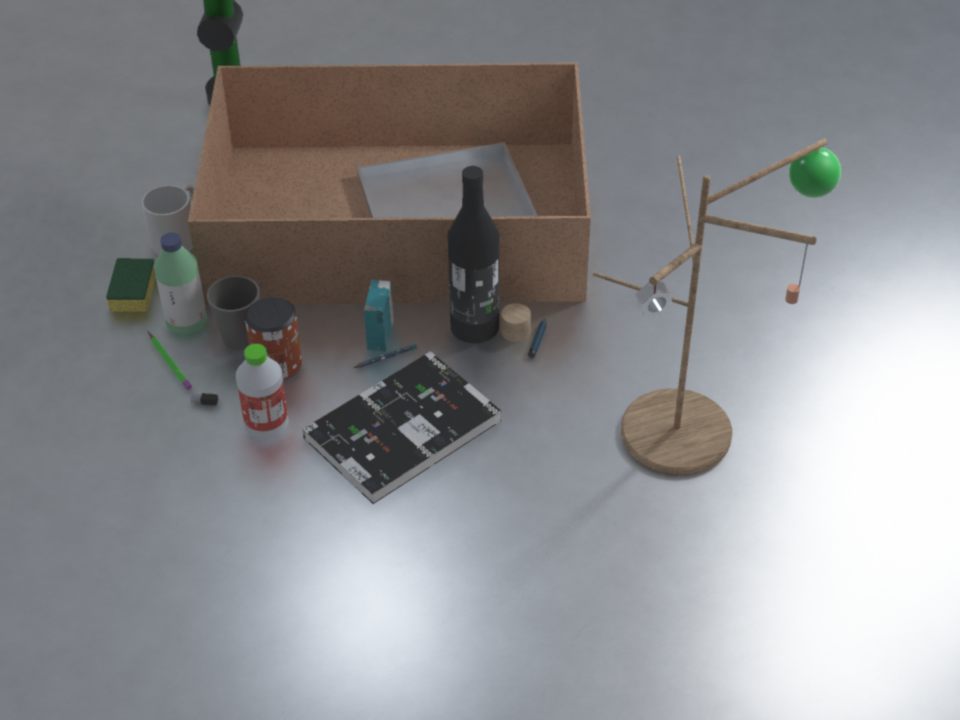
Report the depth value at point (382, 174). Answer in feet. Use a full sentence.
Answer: From the lens, point (382, 174) is about 8.8 feet away.
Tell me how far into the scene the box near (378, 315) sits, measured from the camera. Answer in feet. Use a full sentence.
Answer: The distance between the lens and the box near (378, 315) is 7.6 feet.
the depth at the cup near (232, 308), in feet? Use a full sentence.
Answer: The distance from the camera to the cup near (232, 308) is 7.9 feet.
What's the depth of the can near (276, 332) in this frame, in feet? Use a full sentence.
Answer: In this image, the depth of the can near (276, 332) is roughly 7.4 feet.
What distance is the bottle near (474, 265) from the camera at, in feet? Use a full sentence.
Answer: The bottle near (474, 265) lies at roughly 7.5 feet from the camera.
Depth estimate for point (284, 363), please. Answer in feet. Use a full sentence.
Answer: The estimated depth of point (284, 363) from the camera is 7.6 feet.
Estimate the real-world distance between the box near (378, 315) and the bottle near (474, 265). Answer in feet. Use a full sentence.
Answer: The Euclidean distance from the box near (378, 315) to the bottle near (474, 265) measures 0.5 feet.
